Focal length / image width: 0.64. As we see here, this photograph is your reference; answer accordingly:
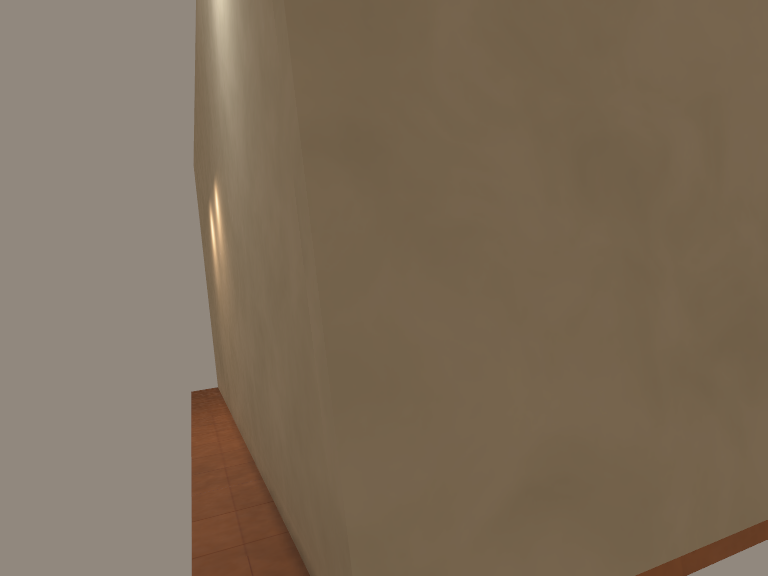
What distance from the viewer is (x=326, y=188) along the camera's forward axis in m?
0.968

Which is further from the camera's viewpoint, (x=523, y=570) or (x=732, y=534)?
(x=732, y=534)

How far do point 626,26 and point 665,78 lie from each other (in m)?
0.176

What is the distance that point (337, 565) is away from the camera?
1030mm

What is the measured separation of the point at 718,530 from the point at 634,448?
35.4cm

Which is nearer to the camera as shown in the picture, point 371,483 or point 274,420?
point 371,483

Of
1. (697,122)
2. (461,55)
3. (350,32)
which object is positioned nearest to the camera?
(350,32)

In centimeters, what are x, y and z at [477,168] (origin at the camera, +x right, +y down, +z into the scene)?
(20.6, -26.4, 109.8)

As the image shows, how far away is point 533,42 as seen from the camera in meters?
1.184

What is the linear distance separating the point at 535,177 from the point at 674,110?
52.0 cm

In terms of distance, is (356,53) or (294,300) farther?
(294,300)

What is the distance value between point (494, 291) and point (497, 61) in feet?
1.741

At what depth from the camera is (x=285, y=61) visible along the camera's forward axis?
1007 mm

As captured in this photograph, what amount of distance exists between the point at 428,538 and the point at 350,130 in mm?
826

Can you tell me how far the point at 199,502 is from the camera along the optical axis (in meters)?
2.027

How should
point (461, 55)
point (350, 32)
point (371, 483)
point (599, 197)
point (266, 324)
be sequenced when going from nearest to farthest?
point (371, 483) < point (350, 32) < point (461, 55) < point (599, 197) < point (266, 324)

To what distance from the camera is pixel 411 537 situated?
972 millimetres

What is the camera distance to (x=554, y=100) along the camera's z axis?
3.914ft

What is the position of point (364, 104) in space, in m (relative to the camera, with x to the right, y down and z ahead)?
(-0.040, -0.373, 1.012)

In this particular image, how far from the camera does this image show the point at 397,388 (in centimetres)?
98.7

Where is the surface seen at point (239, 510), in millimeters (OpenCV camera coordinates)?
(-547, 843, 1884)

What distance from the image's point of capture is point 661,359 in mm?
1249

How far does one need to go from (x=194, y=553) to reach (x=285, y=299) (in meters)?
0.926
